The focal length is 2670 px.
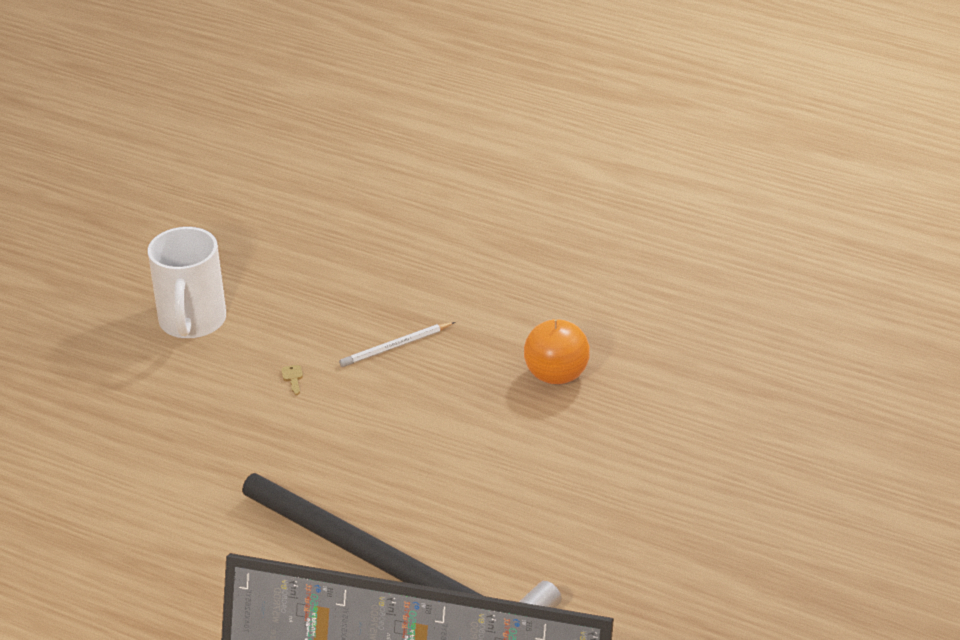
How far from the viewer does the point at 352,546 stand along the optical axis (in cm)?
252.4

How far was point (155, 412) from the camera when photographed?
271.9 centimetres

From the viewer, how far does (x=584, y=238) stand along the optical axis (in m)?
2.92

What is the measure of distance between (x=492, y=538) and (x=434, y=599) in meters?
0.34

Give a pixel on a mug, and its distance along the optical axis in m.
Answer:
(187,282), 2.765 m

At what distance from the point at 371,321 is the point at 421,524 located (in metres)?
0.32

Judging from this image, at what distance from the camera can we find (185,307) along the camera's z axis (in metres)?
2.79

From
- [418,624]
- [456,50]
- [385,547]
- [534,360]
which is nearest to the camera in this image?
[418,624]

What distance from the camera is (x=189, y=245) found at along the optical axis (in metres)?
2.82

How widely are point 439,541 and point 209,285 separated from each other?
0.42 meters

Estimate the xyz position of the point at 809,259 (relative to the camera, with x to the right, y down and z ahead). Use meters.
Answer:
(0.353, -0.065, 2.868)

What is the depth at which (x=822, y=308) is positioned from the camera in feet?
9.19

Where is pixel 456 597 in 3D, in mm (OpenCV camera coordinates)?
(-19, 230, 2214)

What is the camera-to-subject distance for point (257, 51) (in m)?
3.24

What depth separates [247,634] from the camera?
7.457 ft

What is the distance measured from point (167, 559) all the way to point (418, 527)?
0.24 m

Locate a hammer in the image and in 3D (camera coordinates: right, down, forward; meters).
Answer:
(367, 542), at (-0.106, 0.210, 2.518)

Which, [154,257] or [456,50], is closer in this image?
[154,257]

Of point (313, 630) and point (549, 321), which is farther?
point (549, 321)
